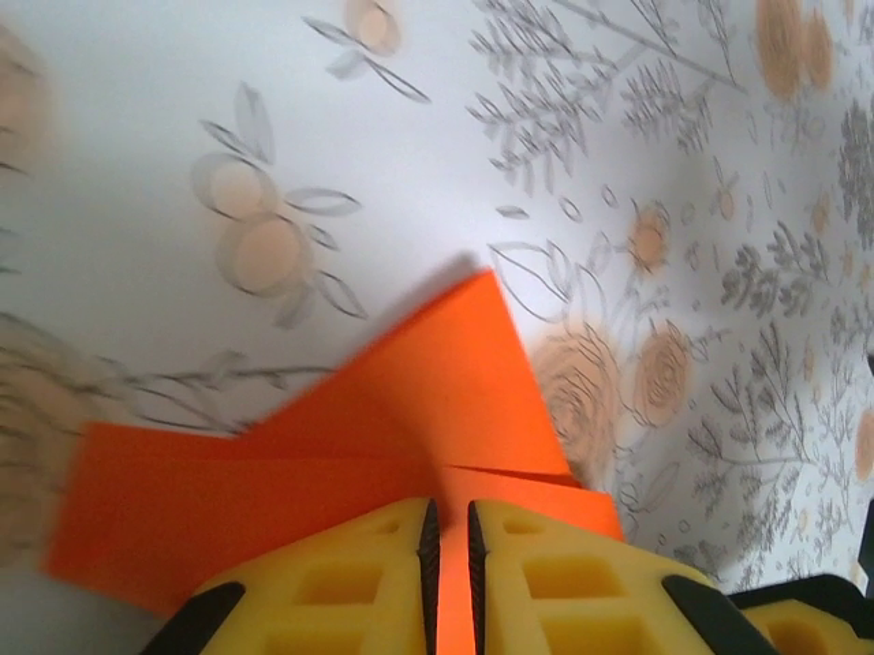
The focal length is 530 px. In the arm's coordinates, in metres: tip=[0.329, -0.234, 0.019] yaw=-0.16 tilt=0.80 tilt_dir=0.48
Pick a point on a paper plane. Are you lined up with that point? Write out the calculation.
Paper plane: at (410, 410)
Going straight down, the gripper lands at: (449, 521)
Gap right in the image ≈ -0.008 m
Gap up in the image ≈ 0.021 m
Image right, in the arm's axes = (cos(yaw), sin(yaw)) = (cos(-0.16), sin(-0.16)) = (0.987, -0.159)
Image up, in the arm's axes = (-sin(yaw), cos(yaw)) = (0.159, 0.987)
Move = gap right × image right + gap up × image up = -0.008 × (0.987, -0.159) + 0.021 × (0.159, 0.987) = (-0.005, 0.022) m
Target = tip + move = (0.329, -0.234) + (-0.005, 0.022) = (0.324, -0.212) m
Distance to move = √((-0.005)² + 0.022²) = 0.023 m
Lined up (within 0.02 m)? 0.023 ≥ 0.02, so no
